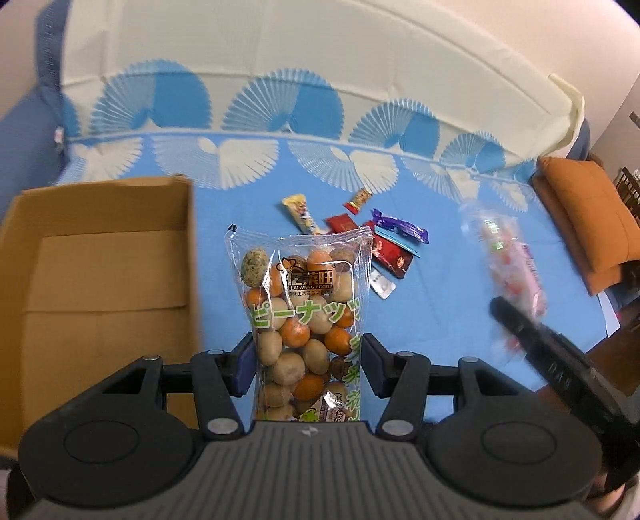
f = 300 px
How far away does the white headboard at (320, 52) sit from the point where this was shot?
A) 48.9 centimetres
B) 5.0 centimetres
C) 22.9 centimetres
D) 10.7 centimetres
A
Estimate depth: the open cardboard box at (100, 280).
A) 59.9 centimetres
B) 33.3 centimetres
B
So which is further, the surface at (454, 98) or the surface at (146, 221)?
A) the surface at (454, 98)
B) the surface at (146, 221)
A
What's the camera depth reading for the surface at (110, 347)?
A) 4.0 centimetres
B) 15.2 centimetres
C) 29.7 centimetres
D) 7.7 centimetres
C
